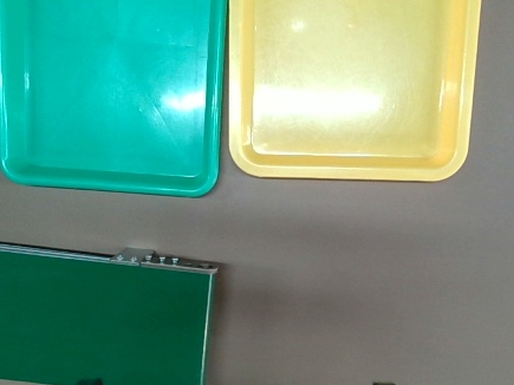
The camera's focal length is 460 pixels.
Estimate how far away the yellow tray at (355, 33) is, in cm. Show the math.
True size ≈ 26.4 cm
Opposite edges: (231, 61), (475, 61)
Apparent size = 475 - 231 = 244 px
Depth = focal length · true size / apparent size = 460 · 26.4 / 244 = 49.8 cm
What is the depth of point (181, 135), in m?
0.532
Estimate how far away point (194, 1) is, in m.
0.508
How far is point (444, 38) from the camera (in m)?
0.508
